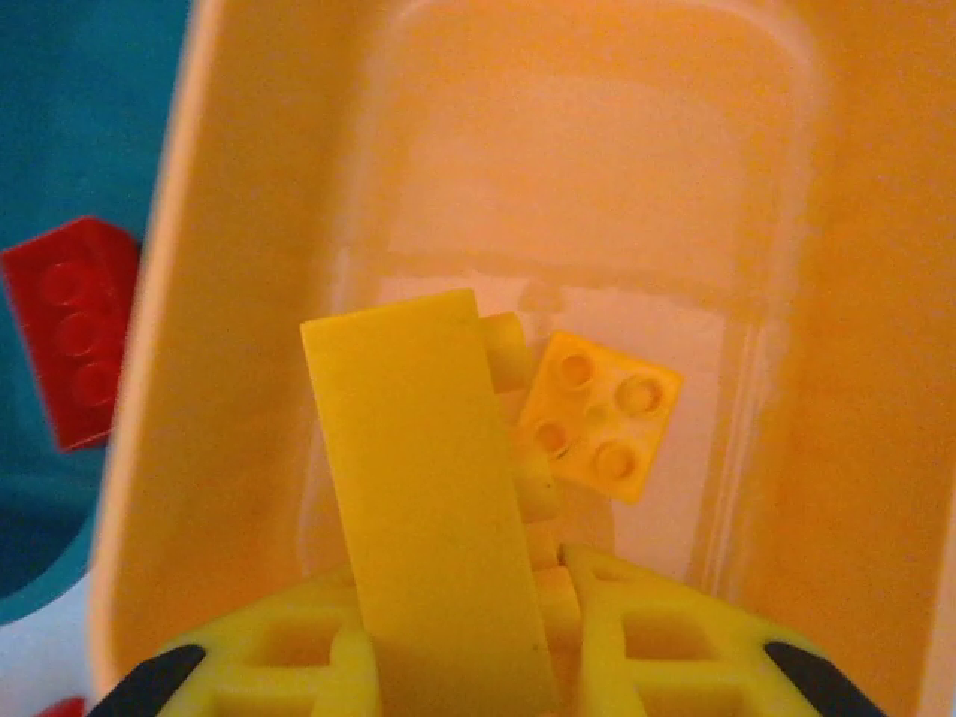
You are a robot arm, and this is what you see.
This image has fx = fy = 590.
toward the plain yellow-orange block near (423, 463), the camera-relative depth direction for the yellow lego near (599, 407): closer
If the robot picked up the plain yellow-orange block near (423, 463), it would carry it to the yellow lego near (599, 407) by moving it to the right in the frame.
